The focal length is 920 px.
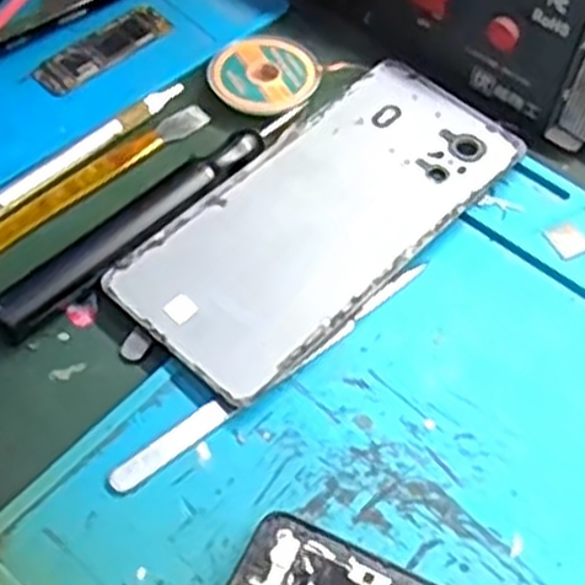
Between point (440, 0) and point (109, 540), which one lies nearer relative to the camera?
point (109, 540)

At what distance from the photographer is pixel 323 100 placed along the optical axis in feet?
1.232

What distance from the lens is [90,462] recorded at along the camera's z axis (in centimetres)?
29.4

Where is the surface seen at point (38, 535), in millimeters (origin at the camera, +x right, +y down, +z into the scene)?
(-77, 74, 281)

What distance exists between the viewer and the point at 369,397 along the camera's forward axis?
31.1 centimetres

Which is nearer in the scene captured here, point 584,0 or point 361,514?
point 361,514

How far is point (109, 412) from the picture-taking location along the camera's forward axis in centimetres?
30.5

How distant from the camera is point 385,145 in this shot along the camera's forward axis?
363 mm

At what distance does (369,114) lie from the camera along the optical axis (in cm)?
37.0

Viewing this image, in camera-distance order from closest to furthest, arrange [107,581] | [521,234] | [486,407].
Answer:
[107,581] < [486,407] < [521,234]

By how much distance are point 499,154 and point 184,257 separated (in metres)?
0.130

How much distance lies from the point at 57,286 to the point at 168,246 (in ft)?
0.140

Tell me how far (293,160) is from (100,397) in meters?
0.119

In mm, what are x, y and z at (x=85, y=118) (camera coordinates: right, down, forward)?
(-84, -70, 373)

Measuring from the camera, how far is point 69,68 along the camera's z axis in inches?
15.17

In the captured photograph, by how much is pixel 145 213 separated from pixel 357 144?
0.289 feet

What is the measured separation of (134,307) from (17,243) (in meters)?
0.056

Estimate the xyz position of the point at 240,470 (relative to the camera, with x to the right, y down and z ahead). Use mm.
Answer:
(-17, 57, 295)

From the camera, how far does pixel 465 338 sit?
325 mm

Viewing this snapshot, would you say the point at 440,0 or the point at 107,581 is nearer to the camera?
the point at 107,581

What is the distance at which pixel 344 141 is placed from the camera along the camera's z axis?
1.198 feet

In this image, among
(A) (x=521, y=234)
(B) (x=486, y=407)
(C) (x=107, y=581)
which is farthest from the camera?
(A) (x=521, y=234)

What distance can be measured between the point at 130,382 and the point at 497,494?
0.126m
